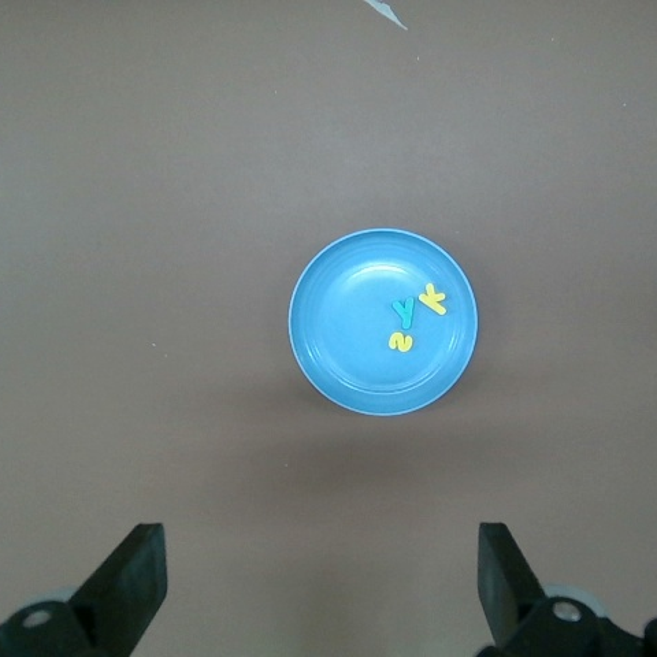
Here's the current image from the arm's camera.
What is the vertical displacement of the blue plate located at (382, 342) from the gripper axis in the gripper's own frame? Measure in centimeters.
Jog 1.7 cm up.
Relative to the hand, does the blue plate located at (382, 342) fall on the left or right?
Right, that's it.
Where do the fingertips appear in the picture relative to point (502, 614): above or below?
The fingertips appear above point (502, 614) in the picture.
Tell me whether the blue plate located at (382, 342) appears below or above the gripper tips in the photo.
In the photo, the blue plate located at (382, 342) is above the gripper tips.
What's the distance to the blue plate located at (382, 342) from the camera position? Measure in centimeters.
57.5 cm from the camera.
